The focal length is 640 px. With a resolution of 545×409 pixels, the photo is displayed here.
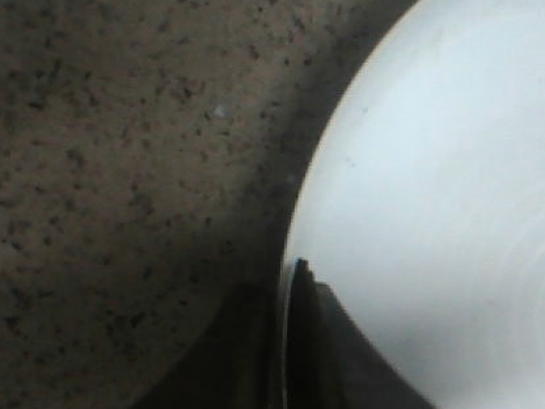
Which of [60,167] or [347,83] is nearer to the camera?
[60,167]

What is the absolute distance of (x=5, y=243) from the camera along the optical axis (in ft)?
0.40

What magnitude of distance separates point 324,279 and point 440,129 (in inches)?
1.82

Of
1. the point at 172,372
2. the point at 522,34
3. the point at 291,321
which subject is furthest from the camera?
the point at 522,34

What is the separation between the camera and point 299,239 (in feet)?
0.45

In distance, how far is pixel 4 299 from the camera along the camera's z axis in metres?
0.12

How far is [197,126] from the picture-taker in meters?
0.14

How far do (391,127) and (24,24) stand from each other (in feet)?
0.26

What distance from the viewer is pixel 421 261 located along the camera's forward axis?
0.15 m

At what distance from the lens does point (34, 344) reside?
0.12 m

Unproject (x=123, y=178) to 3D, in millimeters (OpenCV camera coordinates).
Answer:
(-30, -5, 130)

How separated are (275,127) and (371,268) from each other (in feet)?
0.12

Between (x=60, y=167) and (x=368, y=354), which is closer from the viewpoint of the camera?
(x=368, y=354)

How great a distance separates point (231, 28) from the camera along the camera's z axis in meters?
0.14

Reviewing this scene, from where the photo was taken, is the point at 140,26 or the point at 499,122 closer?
the point at 140,26

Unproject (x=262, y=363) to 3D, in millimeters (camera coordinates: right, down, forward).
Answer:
(-1, 23, 95)

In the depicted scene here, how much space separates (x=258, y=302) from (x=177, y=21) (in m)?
0.06

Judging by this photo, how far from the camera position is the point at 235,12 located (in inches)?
5.47

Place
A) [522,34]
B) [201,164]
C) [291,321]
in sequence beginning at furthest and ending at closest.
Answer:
[522,34]
[201,164]
[291,321]

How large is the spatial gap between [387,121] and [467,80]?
2.4 centimetres

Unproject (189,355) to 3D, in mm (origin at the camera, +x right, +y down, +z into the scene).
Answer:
(-12, 22, 93)

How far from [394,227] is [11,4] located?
9.3 cm

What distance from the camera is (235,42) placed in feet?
0.46
